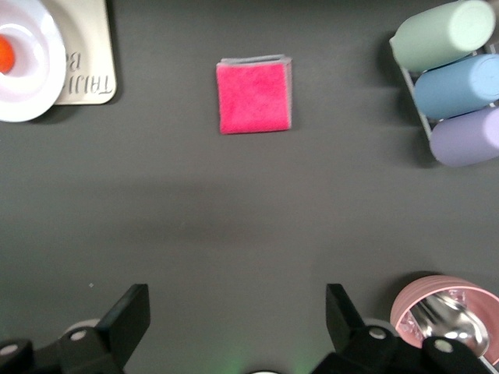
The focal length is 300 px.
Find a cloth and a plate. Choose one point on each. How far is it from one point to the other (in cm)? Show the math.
Cloth: pixel (253, 97), depth ≈ 49.5 cm
Plate: pixel (35, 70), depth ≈ 52.5 cm
Offset across the image ≈ 38.8 cm
Depth offset = 52.5 - 49.5 = 3.0 cm
Total distance = √(offset across the image² + depth offset²) = √(38.8² + 3.0²) = 38.9 cm
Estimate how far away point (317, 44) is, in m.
0.484
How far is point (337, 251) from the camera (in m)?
0.578
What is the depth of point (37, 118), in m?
0.551
